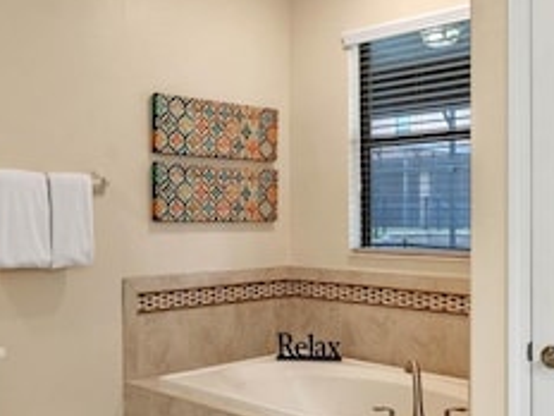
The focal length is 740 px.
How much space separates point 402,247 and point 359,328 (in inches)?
19.7

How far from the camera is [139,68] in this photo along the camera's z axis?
3.64 metres

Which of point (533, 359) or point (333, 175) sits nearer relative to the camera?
point (533, 359)

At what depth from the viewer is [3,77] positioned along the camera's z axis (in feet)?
10.2

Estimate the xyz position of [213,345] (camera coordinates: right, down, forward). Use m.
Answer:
(-0.35, 0.73, 3.92)

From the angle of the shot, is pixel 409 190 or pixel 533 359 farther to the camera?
pixel 409 190

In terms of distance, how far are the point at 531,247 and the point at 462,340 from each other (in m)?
1.42

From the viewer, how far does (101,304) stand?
3.45 meters

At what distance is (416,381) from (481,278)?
0.93 meters

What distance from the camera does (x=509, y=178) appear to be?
227 centimetres

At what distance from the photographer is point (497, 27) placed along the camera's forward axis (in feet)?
7.60

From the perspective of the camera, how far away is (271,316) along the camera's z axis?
13.9ft

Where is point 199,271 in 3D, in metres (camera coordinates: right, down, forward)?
(-0.42, 0.33, 3.88)

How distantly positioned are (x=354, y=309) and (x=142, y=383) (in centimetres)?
123

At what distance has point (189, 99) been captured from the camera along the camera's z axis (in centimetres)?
383

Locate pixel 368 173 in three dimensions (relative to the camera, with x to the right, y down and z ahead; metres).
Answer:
(0.48, -0.18, 4.06)

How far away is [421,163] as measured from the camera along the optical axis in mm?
3829

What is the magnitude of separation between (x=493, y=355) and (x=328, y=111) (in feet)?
6.97

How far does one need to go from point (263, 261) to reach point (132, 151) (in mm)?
1055

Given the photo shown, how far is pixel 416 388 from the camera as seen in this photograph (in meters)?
3.15
